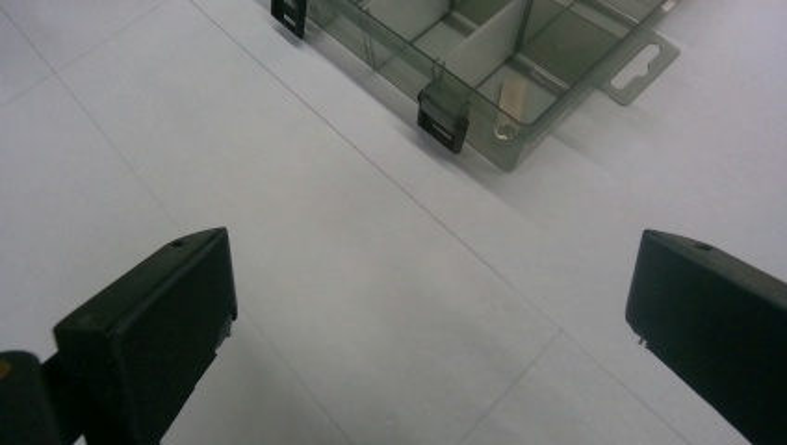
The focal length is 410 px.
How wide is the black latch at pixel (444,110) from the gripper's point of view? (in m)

0.03m.

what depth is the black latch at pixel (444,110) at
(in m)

0.18m.

